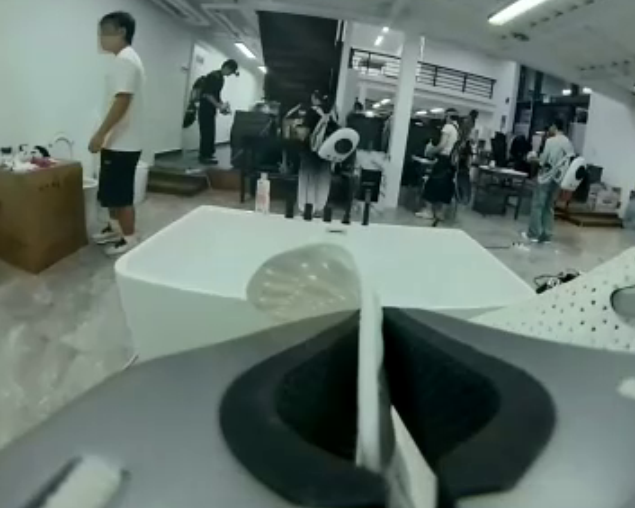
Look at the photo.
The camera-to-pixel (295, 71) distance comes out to 4.22 m.
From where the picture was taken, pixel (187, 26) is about 3.51 m away.
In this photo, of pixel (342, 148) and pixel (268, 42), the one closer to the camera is pixel (342, 148).
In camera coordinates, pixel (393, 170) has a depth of 3.68 m.
